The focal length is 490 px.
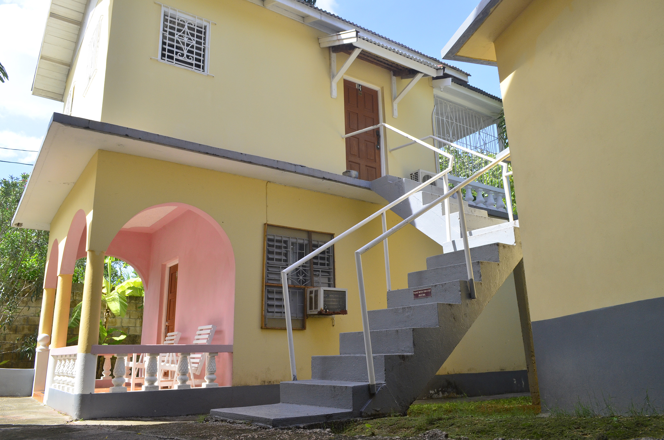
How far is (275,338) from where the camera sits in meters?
6.75

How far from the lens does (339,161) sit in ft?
27.2

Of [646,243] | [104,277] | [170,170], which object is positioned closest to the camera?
[646,243]

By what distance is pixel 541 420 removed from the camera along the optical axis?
2.76 metres

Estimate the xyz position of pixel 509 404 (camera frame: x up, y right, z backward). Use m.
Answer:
(-2.01, 1.93, -5.33)

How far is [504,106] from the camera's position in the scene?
4.25 m

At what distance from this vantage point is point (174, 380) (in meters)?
6.38

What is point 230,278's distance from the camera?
6734 mm

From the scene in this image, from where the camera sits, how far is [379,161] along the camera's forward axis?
29.5 feet

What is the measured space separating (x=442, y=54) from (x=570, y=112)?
1.47 m

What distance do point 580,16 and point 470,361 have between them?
20.7ft

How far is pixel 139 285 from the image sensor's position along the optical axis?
1145 centimetres

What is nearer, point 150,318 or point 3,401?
point 3,401

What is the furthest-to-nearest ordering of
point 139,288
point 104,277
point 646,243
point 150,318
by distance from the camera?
point 104,277
point 139,288
point 150,318
point 646,243

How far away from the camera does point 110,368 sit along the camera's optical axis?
10.7 meters

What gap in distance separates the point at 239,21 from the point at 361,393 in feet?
20.6

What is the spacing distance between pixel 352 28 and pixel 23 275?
9.24 meters

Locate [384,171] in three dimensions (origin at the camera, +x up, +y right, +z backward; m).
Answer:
(0.87, 0.96, -8.88)

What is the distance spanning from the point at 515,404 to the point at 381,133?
16.7 feet

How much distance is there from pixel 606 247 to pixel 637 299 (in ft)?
1.22

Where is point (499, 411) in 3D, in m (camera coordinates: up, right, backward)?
(-1.71, 1.49, -4.38)

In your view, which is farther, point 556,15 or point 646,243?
point 556,15
